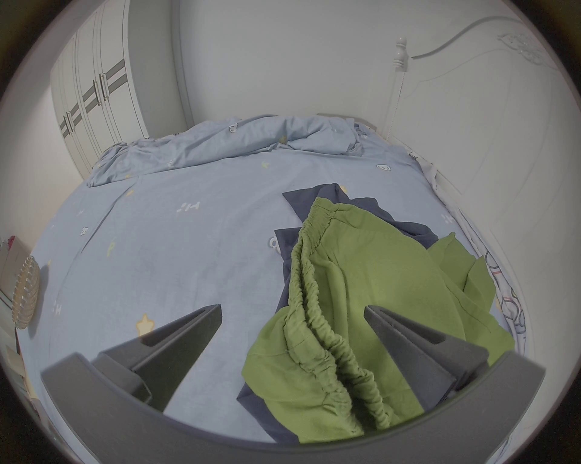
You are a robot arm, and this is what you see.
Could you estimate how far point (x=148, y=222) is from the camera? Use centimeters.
26.2 centimeters
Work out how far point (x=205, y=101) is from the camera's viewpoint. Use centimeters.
100.5 centimeters
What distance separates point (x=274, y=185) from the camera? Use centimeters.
33.8 centimeters
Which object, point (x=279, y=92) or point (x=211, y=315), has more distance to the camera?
point (x=279, y=92)
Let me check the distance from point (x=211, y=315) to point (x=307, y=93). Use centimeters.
145.0 centimeters
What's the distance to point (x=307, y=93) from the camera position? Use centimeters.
97.5 centimeters
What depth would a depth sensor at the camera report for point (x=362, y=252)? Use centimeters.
17.6 centimeters
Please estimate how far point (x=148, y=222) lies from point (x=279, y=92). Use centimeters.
130.4 centimeters
